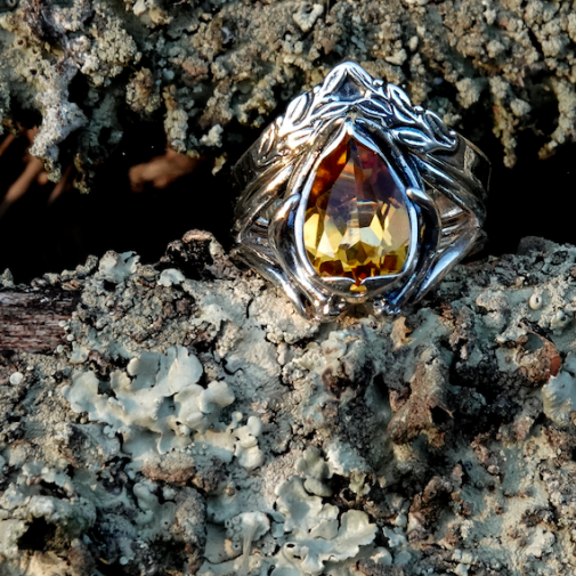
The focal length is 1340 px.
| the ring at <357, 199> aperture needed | 2cm |
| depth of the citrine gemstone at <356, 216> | 11cm |
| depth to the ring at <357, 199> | 11cm |
